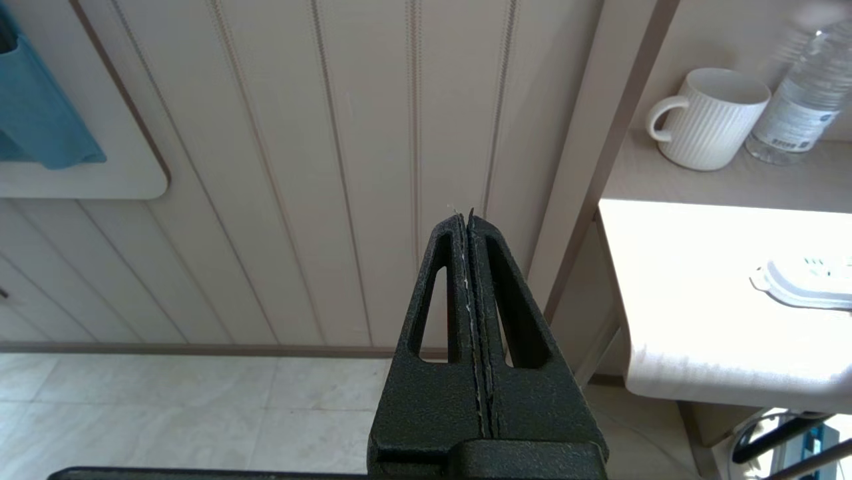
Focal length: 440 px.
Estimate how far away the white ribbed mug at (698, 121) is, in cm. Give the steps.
Actual size ~ 12.6 cm
Opposite edges: (674, 161), (732, 70)
Size in the image = sqrt((732 - 674)**2 + (161 - 70)**2) = 108 px
Distance = focal length * actual size / size in the image = 440 * 12.6 / 108 = 51.3 cm
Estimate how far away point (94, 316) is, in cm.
104.9
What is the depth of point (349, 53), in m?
0.566
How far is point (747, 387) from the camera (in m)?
0.373
